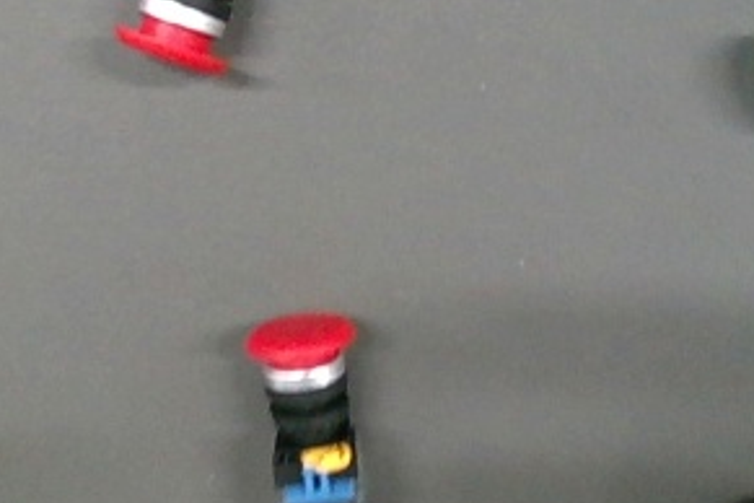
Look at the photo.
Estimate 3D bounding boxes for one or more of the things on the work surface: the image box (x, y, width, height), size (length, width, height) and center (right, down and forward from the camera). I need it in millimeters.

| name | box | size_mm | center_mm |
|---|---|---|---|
| red plastic object | [244, 311, 114, 60] | [36, 10, 32] | [-27, 30, 354] |

